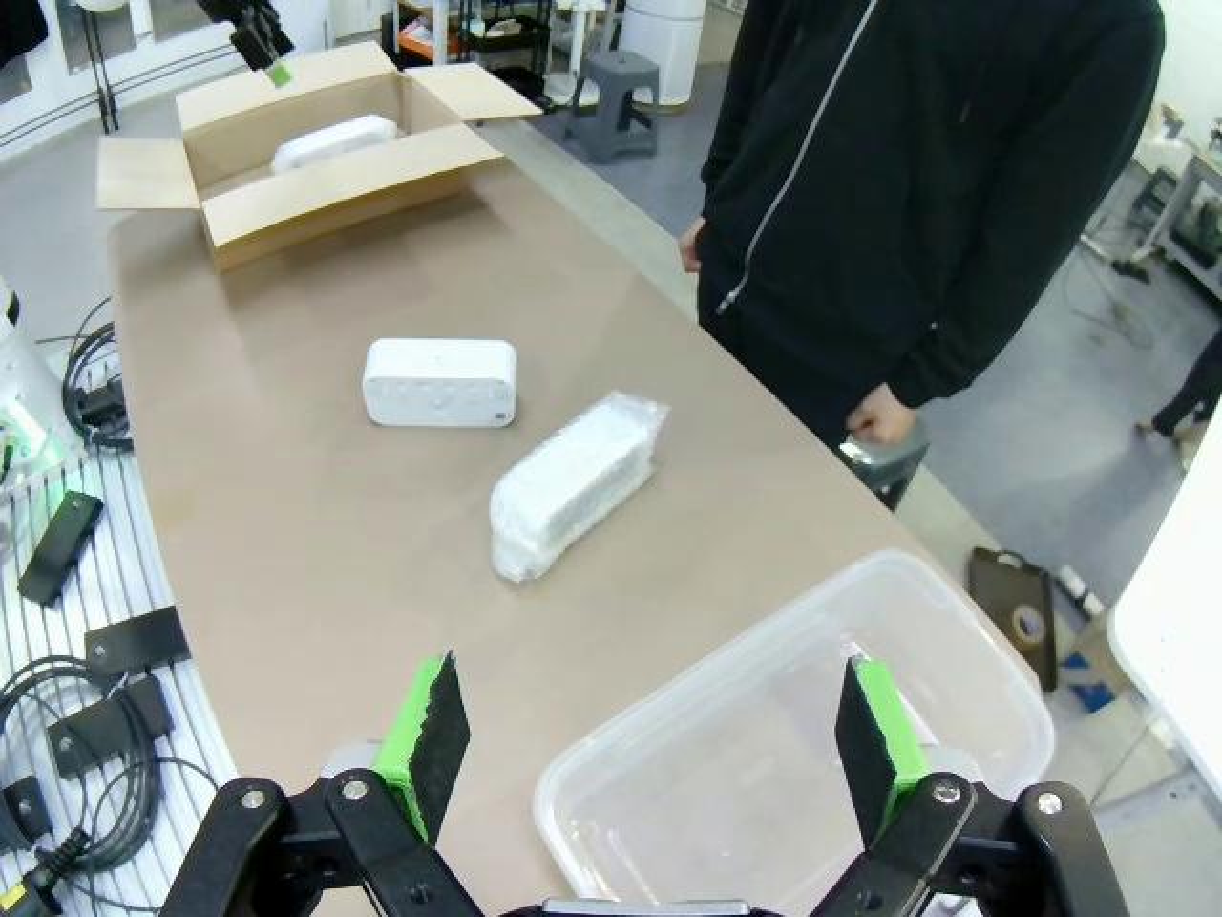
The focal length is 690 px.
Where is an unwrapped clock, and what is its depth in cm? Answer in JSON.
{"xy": [438, 381], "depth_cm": 57.9}
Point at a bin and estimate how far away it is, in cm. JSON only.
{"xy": [957, 652], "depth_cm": 46.2}
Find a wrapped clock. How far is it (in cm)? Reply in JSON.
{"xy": [569, 486], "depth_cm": 51.2}
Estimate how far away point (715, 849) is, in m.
0.43
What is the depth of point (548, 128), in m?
2.86
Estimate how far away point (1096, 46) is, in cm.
42.6
